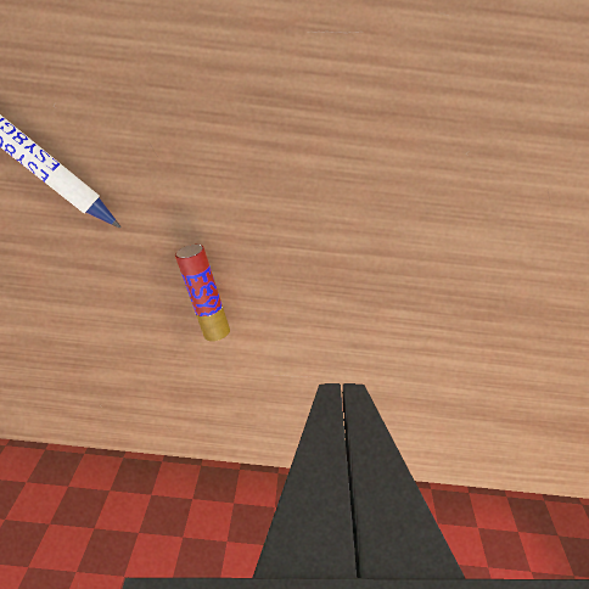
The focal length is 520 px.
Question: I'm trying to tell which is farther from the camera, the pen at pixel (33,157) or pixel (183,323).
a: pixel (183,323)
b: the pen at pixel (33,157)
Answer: a

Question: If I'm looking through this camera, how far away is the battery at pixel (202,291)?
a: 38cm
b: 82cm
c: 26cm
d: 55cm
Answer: c

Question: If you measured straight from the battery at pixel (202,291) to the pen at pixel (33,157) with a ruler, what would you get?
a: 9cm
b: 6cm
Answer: a

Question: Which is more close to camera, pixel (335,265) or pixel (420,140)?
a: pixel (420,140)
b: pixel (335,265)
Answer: a

